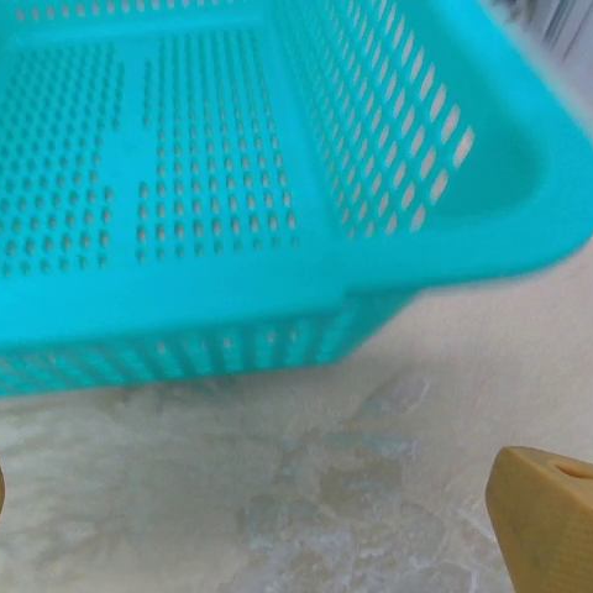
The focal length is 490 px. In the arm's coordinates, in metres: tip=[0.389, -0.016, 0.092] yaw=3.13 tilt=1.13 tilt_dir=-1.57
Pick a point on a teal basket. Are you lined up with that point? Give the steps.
Teal basket: pixel (115, 192)
Spot straight below the gripper: (253, 548)
Gap right in the image ~ -0.070 m
Gap up in the image ~ 0.164 m
Image right, in the arm's axes = (cos(yaw), sin(yaw)) = (cos(3.13), sin(3.13)) = (-1.000, 0.012)
Image up, in the arm's axes = (-sin(yaw), cos(yaw)) = (-0.012, -1.000)
Move = gap right * image right + gap up * image up = -0.070 * (-1.000, 0.012) + 0.164 * (-0.012, -1.000) = (0.068, -0.165) m
Target = tip + move = (0.389, -0.016) + (0.068, -0.165) = (0.457, -0.181) m
Length of the move = sqrt(0.068**2 + (-0.165)**2) = 0.178 m
Lined up (within 0.02 m)? 0.178 >= 0.02, so no
